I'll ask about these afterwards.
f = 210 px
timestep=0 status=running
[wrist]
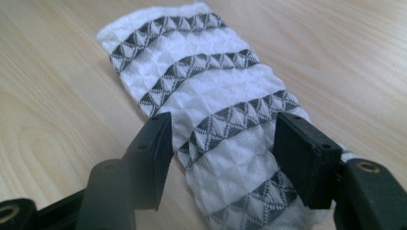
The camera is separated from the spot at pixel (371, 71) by 14.9cm.
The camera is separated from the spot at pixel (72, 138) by 12.9cm.
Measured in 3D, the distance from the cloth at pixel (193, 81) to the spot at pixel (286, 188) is 5.7cm.
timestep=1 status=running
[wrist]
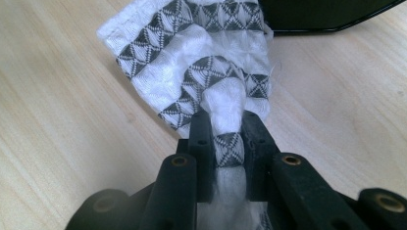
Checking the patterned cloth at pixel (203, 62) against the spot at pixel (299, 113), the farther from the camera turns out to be the spot at pixel (299, 113).
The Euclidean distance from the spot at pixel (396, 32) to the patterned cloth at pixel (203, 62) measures 14.1cm.
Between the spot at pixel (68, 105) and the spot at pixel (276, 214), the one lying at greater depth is the spot at pixel (68, 105).
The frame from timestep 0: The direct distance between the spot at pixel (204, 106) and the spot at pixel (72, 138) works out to 9.1cm.
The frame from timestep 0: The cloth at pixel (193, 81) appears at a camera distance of 9.6cm.
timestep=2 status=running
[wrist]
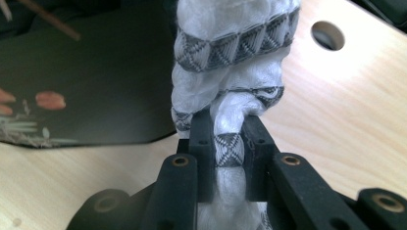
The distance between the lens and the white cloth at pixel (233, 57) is 8.1cm.
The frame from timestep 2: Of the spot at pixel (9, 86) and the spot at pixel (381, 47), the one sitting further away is the spot at pixel (381, 47).
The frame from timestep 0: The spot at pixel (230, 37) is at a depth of 12.2cm.
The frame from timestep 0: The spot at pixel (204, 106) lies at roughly 9.0cm from the camera.
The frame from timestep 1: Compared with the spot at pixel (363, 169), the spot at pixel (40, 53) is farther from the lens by 2.2cm.
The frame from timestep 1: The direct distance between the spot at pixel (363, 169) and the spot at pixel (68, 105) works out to 17.6cm.
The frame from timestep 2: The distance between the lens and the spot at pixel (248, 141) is 8.1cm.
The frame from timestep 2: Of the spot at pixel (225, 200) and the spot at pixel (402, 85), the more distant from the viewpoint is the spot at pixel (402, 85).
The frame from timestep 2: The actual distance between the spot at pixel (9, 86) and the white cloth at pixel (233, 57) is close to 11.7cm.
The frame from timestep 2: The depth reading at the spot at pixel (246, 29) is 7.4cm.
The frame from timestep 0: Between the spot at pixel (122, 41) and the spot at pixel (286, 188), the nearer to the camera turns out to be the spot at pixel (286, 188).
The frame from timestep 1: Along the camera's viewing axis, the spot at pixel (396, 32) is 13.7cm out.
